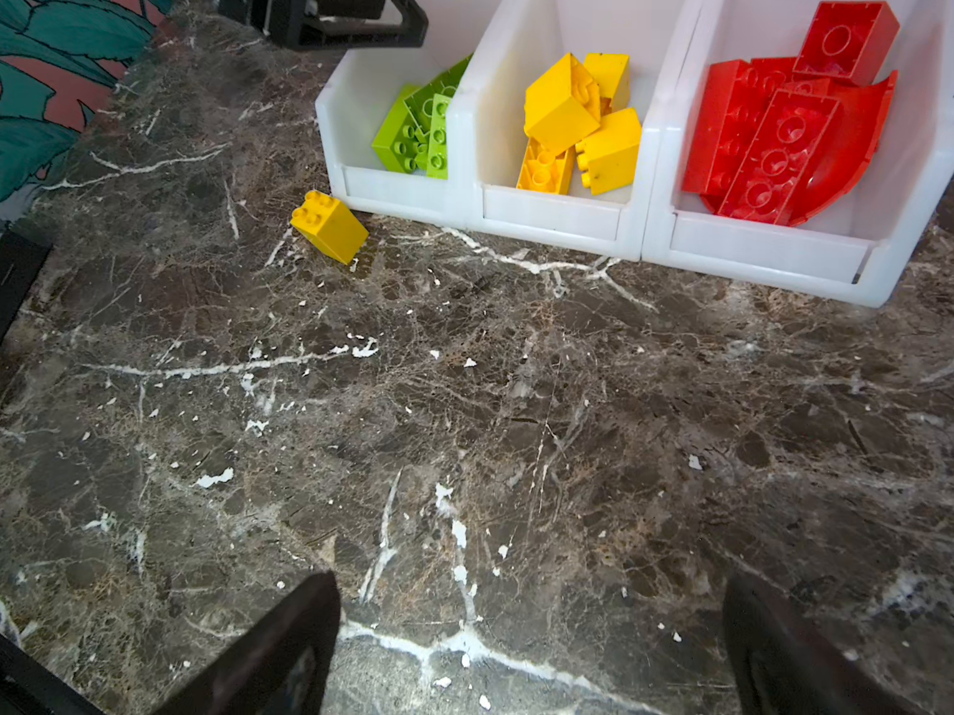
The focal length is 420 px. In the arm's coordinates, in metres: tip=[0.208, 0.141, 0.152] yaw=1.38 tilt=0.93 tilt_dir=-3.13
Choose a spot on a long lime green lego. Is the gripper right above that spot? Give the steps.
Long lime green lego: at (397, 147)
Going straight down, the gripper lands at: (592, 578)
Offset right in the picture ≈ -0.128 m
Offset up in the picture ≈ 0.285 m
Picture right, in the arm's axes = (cos(yaw), sin(yaw)) = (cos(1.38), sin(1.38)) = (0.190, 0.982)
Picture up, in the arm's axes = (-sin(yaw), cos(yaw)) = (-0.982, 0.190)
Move = offset right * picture right + offset up * picture up = -0.128 * (0.190, 0.982) + 0.285 * (-0.982, 0.190) = (-0.304, -0.072) m
Goal = tip + move = (0.208, 0.141) + (-0.304, -0.072) = (-0.096, 0.069) m
Length of the move = sqrt((-0.304)^2 + (-0.072)^2) = 0.312 m
Lined up (within 0.02 m)? 0.312 >= 0.02, so no
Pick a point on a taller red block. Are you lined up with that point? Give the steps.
Taller red block: at (853, 30)
Going straight down, the gripper lands at: (592, 578)
Offset right in the picture ≈ 0.161 m
Offset up in the picture ≈ 0.242 m
Picture right, in the arm's axes = (cos(yaw), sin(yaw)) = (cos(1.38), sin(1.38)) = (0.190, 0.982)
Picture up, in the arm's axes = (-sin(yaw), cos(yaw)) = (-0.982, 0.190)
Move = offset right * picture right + offset up * picture up = 0.161 * (0.190, 0.982) + 0.242 * (-0.982, 0.190) = (-0.207, 0.204) m
Goal = tip + move = (0.208, 0.141) + (-0.207, 0.204) = (0.001, 0.345) m
Length of the move = sqrt((-0.207)^2 + 0.204^2) = 0.291 m
Lined up (within 0.02 m)? 0.291 >= 0.02, so no
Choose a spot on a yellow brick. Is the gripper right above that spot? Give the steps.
Yellow brick: at (326, 222)
Going straight down, the gripper lands at: (592, 578)
Offset right in the picture ≈ -0.175 m
Offset up in the picture ≈ 0.222 m
Picture right, in the arm's axes = (cos(yaw), sin(yaw)) = (cos(1.38), sin(1.38)) = (0.190, 0.982)
Picture up, in the arm's axes = (-sin(yaw), cos(yaw)) = (-0.982, 0.190)
Move = offset right * picture right + offset up * picture up = -0.175 * (0.190, 0.982) + 0.222 * (-0.982, 0.190) = (-0.251, -0.130) m
Goal = tip + move = (0.208, 0.141) + (-0.251, -0.130) = (-0.043, 0.011) m
Length of the move = sqrt((-0.251)^2 + (-0.130)^2) = 0.283 m
Lined up (within 0.02 m)? 0.283 >= 0.02, so no
